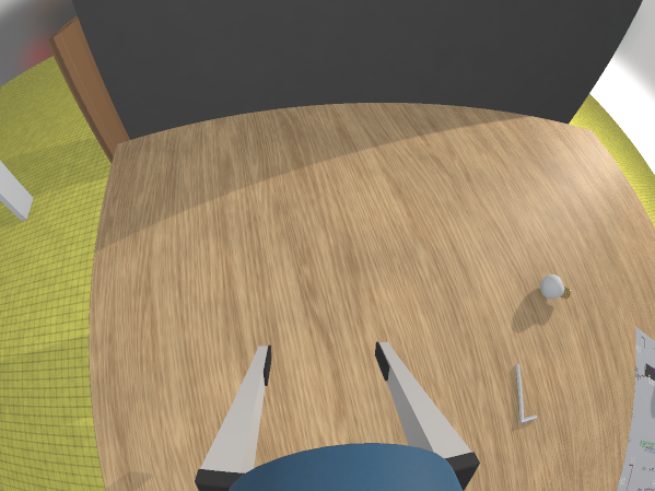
Compared with the jaws, the point at column 230, row 16 is off to the left.
Compared with the jaws, the bulb at pixel column 553, row 288 is off to the right.
Compared with the jaws, the hex key at pixel column 521, row 398 is off to the right.
Compared with the jaws, the point at column 410, row 71 is off to the right.
Compared with the jaws, the point at column 416, row 177 is off to the right.
